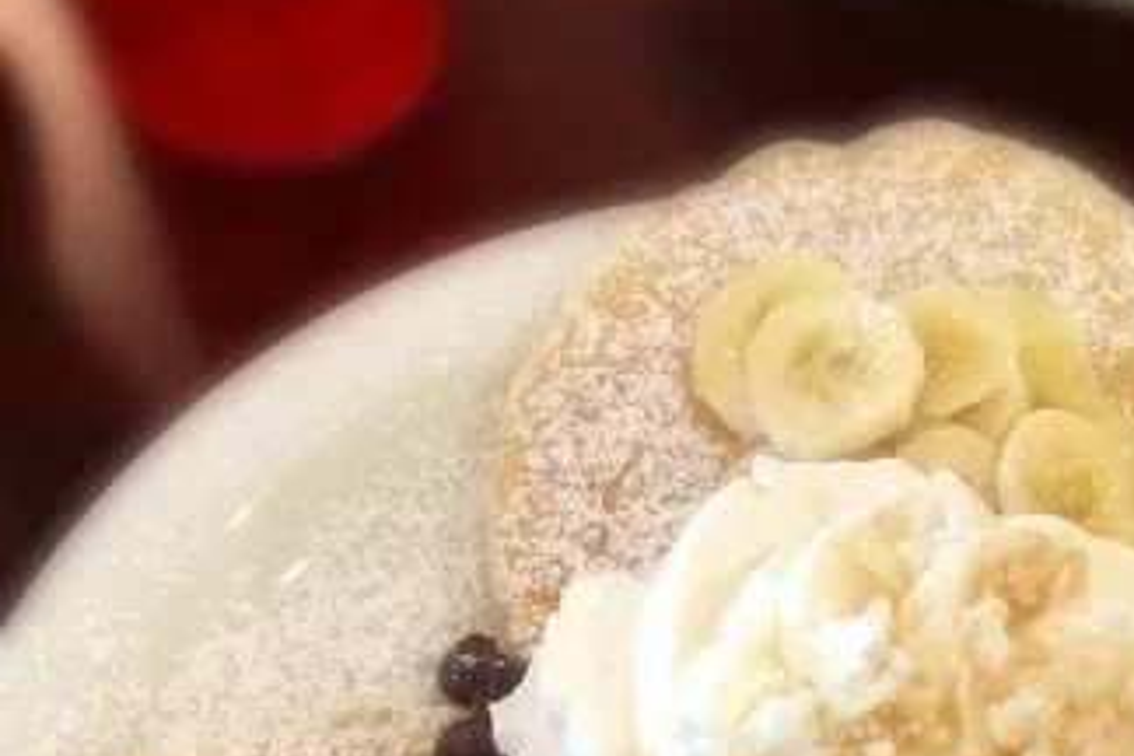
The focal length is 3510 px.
The extra depth of the banana slice located at (743, 327) over pixel (796, 642) is 10 centimeters.
The extra depth of the pancake located at (897, 236) over pixel (911, 729) is 12 centimeters.
Pixel (316, 26) has a depth from the camera of 58 centimeters.
